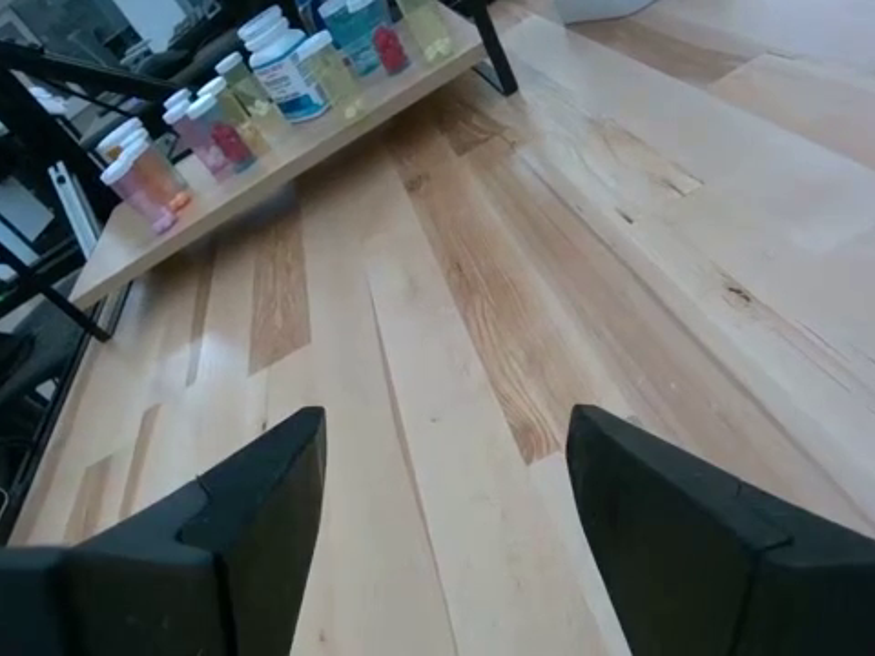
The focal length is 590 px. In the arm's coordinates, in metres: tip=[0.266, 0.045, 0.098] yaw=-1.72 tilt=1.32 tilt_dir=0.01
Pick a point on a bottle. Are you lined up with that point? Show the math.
Bottle: pixel (319, 57)
Where the gripper would land if lowered straight down: (625, 652)
Error right in the image ≈ -0.076 m
Error up in the image ≈ 0.426 m
Image right, in the arm's axes = (cos(yaw), sin(yaw)) = (cos(-1.72), sin(-1.72)) = (-0.149, -0.989)
Image up, in the arm's axes = (-sin(yaw), cos(yaw)) = (0.989, -0.149)
Move = error right × image right + error up × image up = -0.076 × (-0.149, -0.989) + 0.426 × (0.989, -0.149) = (0.433, 0.012) m
Goal = tip + move = (0.266, 0.045) + (0.433, 0.012) = (0.699, 0.057) m
Length of the move = √(0.433² + 0.012²) = 0.433 m
Lined up (within 0.02 m)? 0.433 ≥ 0.02, so no
